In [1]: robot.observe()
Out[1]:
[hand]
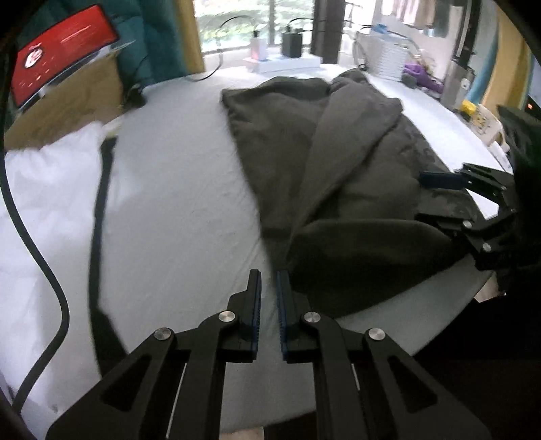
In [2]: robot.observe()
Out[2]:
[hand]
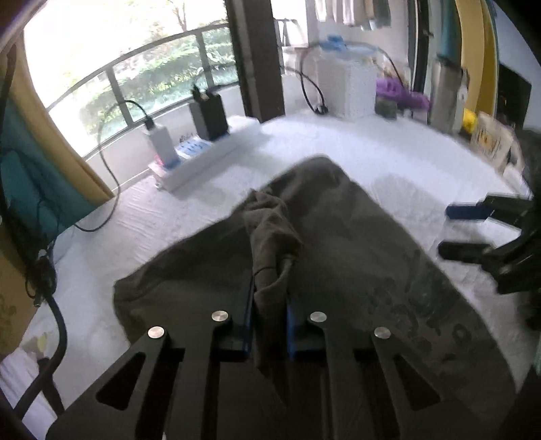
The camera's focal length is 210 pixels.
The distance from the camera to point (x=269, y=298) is 0.094 metres.
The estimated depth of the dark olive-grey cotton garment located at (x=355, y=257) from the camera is 0.153 metres.
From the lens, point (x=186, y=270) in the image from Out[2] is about 0.162 metres away.
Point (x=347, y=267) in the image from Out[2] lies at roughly 0.149 metres from the camera.
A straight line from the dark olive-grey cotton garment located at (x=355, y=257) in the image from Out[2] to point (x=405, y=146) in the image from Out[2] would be 0.250 metres long.
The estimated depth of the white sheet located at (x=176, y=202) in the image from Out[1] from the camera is 0.171 metres.
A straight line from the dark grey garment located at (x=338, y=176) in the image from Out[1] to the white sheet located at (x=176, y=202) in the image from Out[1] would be 0.140 metres long.
